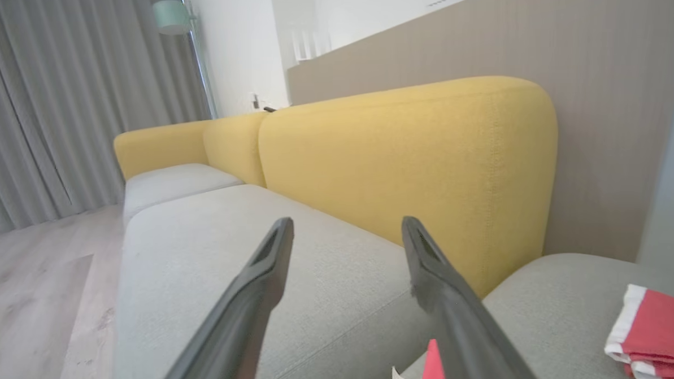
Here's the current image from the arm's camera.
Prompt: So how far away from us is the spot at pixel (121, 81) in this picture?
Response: 103.0in

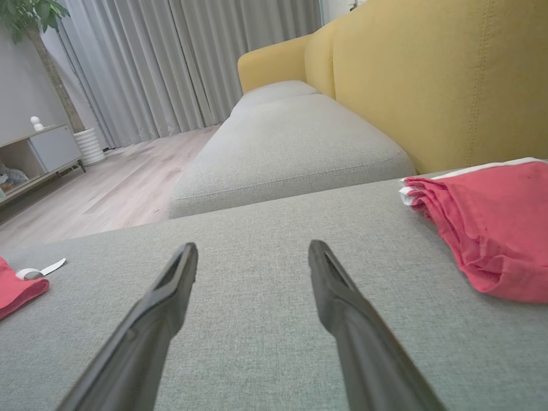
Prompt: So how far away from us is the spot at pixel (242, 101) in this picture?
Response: 80.1in

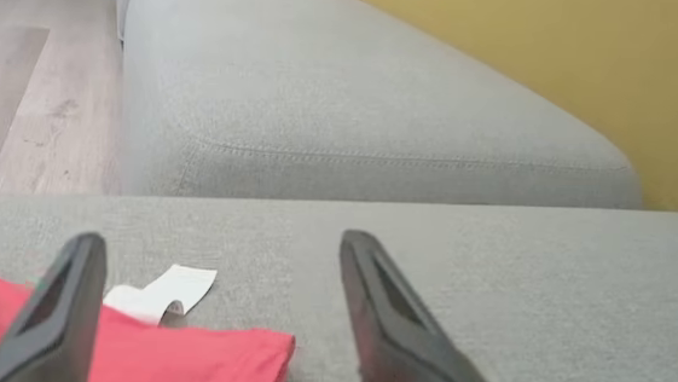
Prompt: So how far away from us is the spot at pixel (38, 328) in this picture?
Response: 2.9in

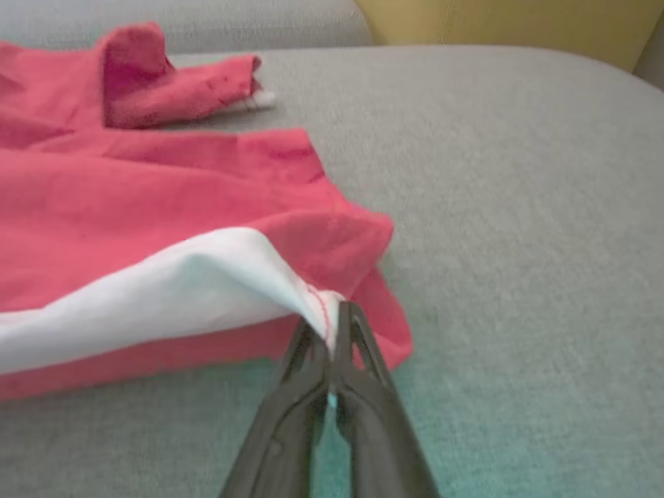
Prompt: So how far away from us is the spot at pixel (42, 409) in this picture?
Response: 4.6in

